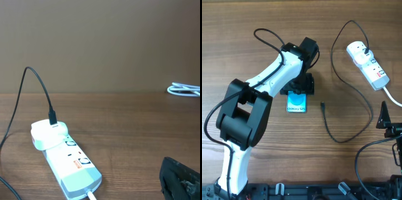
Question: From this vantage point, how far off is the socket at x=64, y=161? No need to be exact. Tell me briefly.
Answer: Looks like 12 in.

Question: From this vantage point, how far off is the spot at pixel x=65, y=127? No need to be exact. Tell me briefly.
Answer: Looks like 14 in.

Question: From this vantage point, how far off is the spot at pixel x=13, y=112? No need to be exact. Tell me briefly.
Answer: Looks like 19 in.

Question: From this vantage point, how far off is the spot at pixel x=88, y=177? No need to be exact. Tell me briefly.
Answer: Looks like 11 in.

